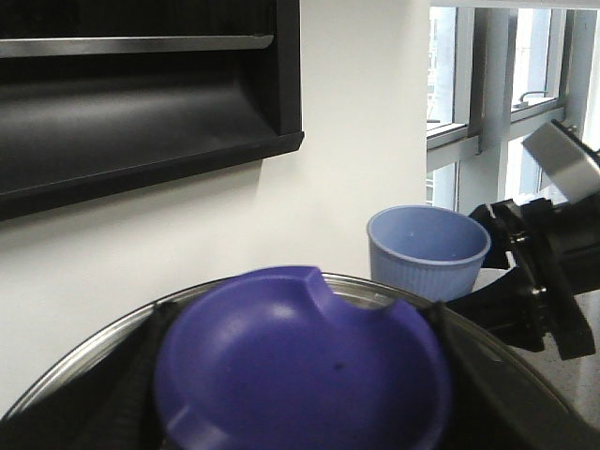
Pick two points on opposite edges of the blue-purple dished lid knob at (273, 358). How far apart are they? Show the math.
True size ≈ 5.1 cm
Opposite edges: (157, 358), (443, 358)
Apparent size = 443 - 157 = 286 px
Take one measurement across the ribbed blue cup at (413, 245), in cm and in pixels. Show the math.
True size ≈ 7.7 cm
Opposite edges: (367, 230), (479, 268)
Apparent size = sqrt((479 - 367)^2 + (268 - 230)^2) = 118 px
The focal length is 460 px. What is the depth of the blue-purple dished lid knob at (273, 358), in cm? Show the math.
Distance from the camera = focal length * true size / apparent size = 460 * 5.1 / 286 = 8.2 cm
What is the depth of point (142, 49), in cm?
39.4
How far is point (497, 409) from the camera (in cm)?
6.7
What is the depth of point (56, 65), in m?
0.390
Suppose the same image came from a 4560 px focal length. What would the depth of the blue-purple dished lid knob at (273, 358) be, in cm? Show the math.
Distance from the camera = focal length * true size / apparent size = 4560 * 5.1 / 286 = 81.3 cm
